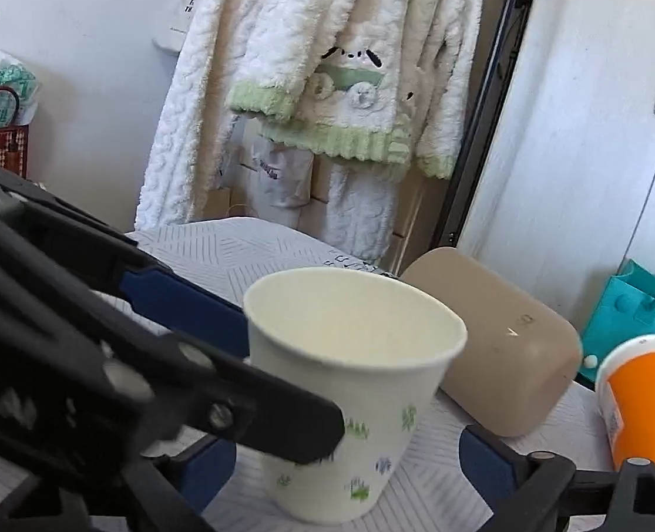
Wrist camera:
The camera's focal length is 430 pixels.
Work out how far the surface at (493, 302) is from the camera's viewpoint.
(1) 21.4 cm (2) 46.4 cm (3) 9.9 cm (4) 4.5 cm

1

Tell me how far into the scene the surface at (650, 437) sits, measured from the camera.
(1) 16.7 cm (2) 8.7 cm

1

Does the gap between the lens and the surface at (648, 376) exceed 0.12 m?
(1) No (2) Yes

2

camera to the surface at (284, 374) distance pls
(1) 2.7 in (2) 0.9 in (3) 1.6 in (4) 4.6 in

4

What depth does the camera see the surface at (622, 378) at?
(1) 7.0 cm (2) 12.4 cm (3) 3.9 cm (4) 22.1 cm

4

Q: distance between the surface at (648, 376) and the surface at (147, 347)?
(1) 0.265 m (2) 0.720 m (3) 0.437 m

1

